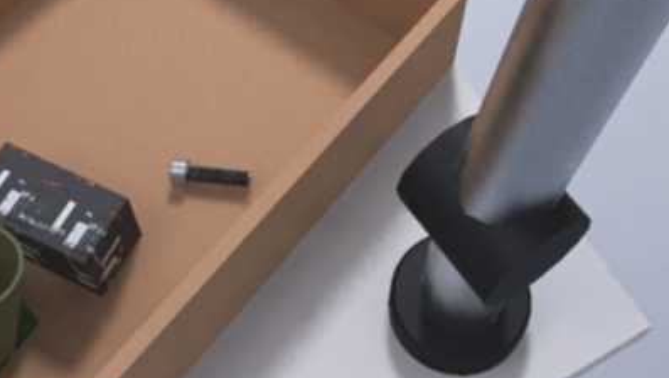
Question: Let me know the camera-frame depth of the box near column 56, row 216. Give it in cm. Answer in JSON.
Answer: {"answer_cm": 77.4}

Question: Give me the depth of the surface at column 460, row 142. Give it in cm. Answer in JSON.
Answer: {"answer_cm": 61.9}

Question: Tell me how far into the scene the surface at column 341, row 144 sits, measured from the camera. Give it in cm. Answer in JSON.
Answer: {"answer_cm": 78.4}

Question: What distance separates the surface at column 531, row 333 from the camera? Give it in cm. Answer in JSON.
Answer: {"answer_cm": 81.4}

